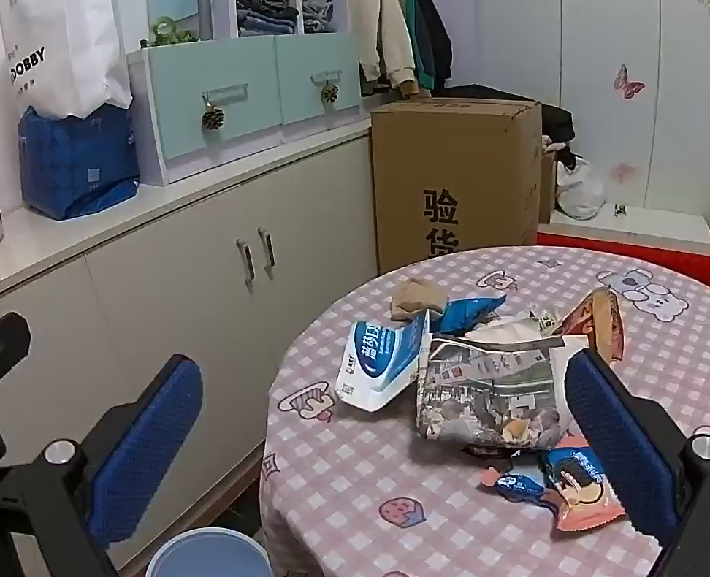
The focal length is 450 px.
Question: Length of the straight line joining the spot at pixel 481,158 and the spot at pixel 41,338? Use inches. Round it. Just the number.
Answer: 43

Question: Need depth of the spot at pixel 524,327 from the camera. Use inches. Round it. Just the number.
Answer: 15

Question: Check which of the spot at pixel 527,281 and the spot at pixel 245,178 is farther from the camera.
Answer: spot at pixel 245,178

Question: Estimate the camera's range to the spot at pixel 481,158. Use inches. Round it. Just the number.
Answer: 44

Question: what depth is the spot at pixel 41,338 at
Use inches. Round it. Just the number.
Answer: 24

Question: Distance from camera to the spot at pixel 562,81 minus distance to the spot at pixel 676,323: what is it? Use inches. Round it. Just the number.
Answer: 42

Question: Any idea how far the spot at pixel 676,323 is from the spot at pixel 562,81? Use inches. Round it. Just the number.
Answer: 56

